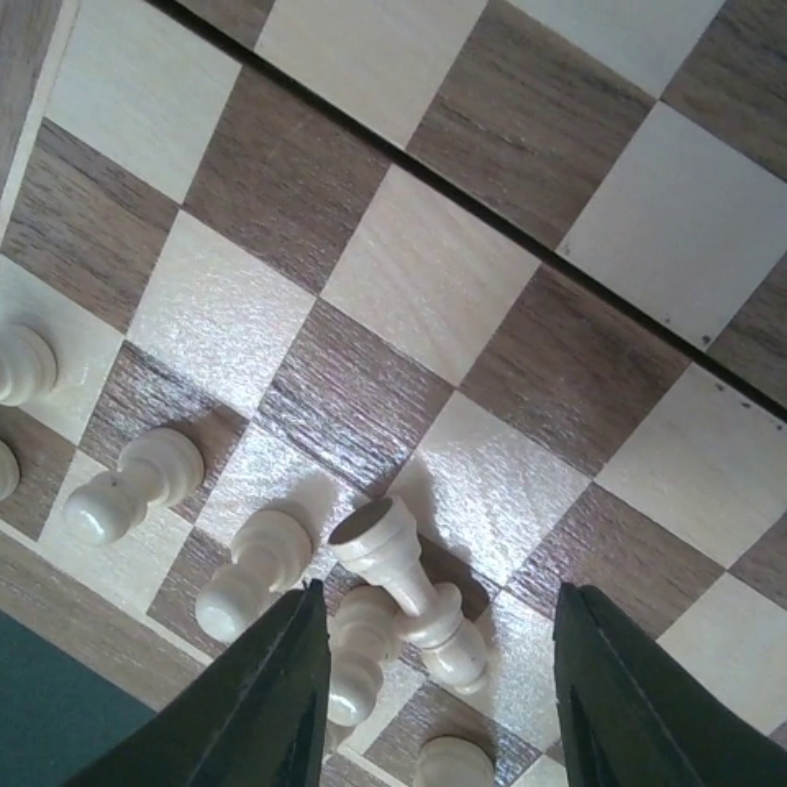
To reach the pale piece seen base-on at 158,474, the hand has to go left.
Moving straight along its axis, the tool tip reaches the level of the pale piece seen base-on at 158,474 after 1.3 in.
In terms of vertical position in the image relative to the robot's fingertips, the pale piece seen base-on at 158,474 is further up.
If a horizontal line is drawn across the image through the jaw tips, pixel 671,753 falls below it.
